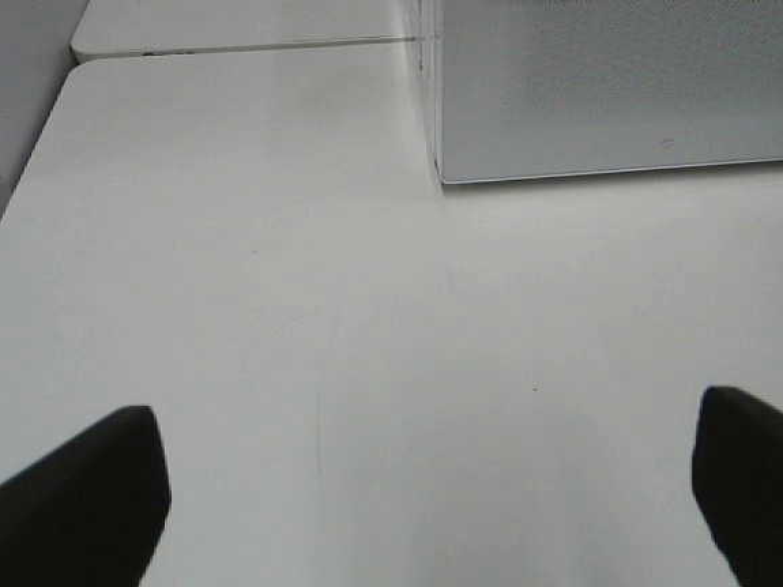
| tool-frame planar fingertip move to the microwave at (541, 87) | right 81 millimeters and up 42 millimeters |
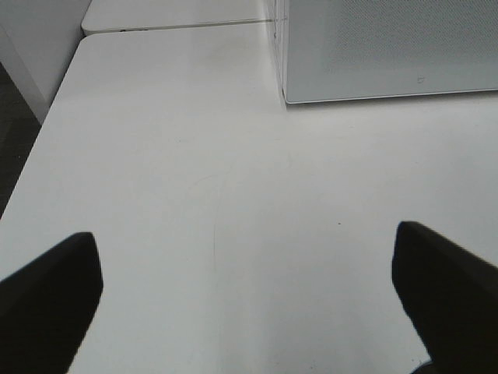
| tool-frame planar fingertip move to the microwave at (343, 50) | right 117 millimeters and up 43 millimeters |
